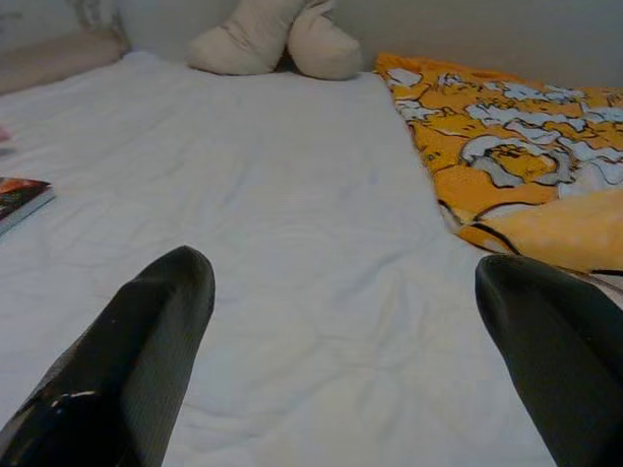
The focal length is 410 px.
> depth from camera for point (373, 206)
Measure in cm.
I'd estimate 51.2cm.
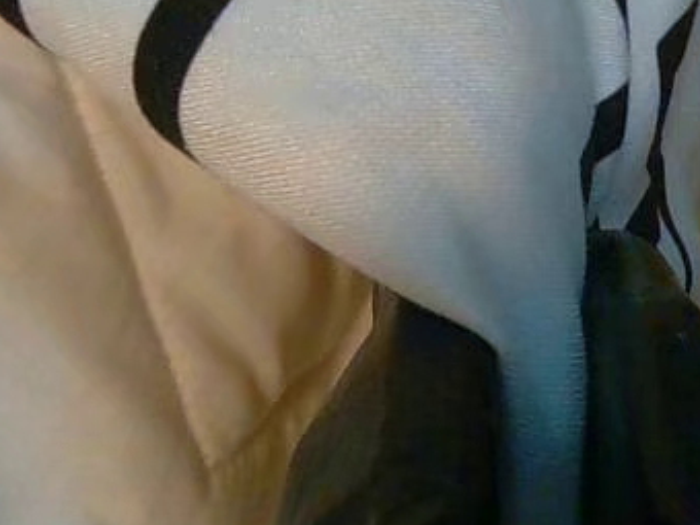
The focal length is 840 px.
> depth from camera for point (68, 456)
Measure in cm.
I'd estimate 15.0cm.
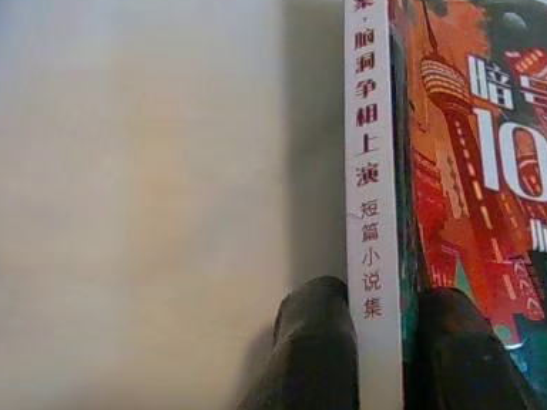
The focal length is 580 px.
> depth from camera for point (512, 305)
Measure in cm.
I'd estimate 11.7cm.
